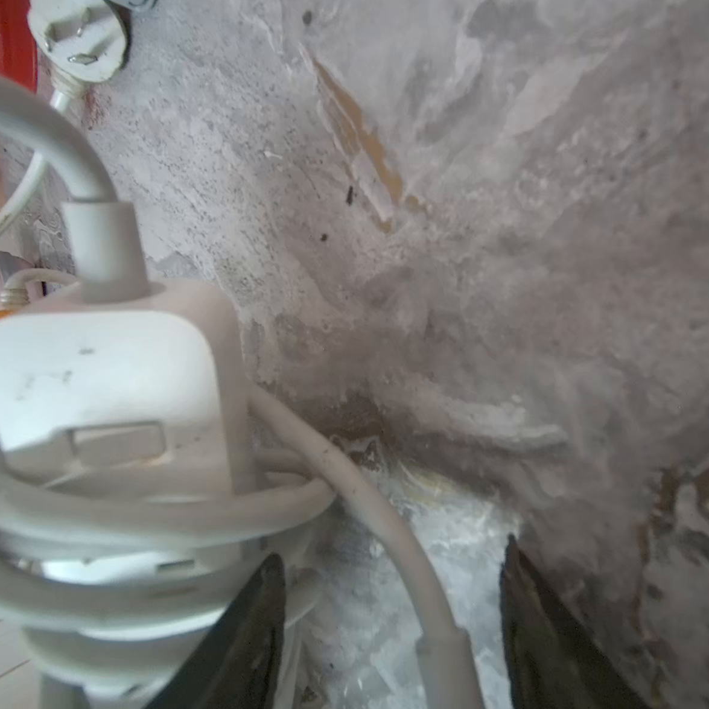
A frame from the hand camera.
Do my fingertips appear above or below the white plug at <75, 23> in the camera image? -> In the camera image, the fingertips are below the white plug at <75, 23>.
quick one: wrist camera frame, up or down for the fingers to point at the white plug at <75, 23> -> To point straight at the white plug at <75, 23>, the robot's hand shifts in its camera picture up.
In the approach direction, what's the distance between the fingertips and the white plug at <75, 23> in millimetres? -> The forward offset of the white plug at <75, 23> from the gripper's fingertips along the gripper's axis is 146 mm.
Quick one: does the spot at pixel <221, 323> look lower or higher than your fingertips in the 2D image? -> The spot at pixel <221, 323> is higher in the 2D image.
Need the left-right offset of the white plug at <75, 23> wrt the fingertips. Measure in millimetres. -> The left-right offset of the white plug at <75, 23> with respect to the end effector is 137 mm to the left.
